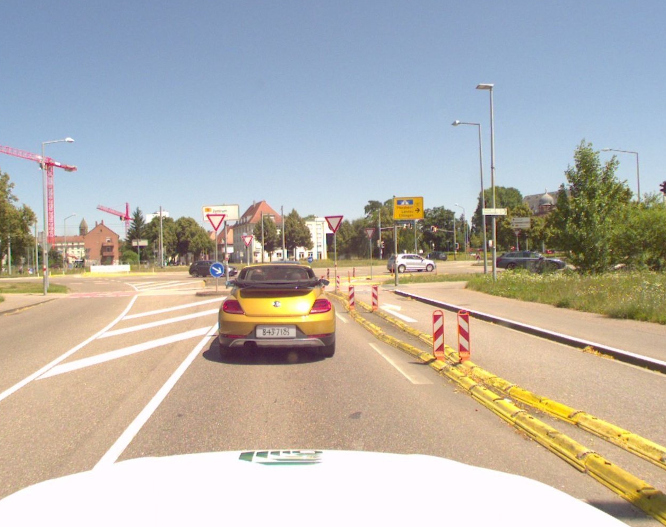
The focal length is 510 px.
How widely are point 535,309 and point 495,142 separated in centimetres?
1051

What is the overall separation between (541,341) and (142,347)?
702 cm

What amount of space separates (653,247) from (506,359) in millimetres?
21676

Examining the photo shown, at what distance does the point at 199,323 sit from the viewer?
1198 cm

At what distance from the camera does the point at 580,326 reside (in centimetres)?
1037

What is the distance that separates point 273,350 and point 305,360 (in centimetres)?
54

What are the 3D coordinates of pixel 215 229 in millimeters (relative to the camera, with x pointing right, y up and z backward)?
(-5000, 1418, -20990)

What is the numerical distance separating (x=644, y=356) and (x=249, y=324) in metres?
5.47

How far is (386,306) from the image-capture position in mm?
16039

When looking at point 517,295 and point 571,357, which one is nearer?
point 571,357

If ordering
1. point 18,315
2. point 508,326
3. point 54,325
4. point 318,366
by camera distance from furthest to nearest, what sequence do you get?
1. point 18,315
2. point 54,325
3. point 508,326
4. point 318,366

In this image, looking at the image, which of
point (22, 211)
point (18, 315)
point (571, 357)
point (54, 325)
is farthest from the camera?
point (22, 211)

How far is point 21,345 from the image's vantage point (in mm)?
9600

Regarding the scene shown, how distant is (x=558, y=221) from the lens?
84.2 ft

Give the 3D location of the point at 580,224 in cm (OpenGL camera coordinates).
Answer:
(1119, 181, -2531)

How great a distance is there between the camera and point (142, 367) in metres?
7.08

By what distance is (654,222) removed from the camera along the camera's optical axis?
24.3 meters

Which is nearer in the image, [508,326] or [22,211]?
[508,326]

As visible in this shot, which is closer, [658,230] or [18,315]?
[18,315]

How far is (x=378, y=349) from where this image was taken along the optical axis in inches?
336

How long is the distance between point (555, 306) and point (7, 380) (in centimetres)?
1239

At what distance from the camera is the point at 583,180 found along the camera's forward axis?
24755 mm

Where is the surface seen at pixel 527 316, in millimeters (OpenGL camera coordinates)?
(4253, -1164, -12195)
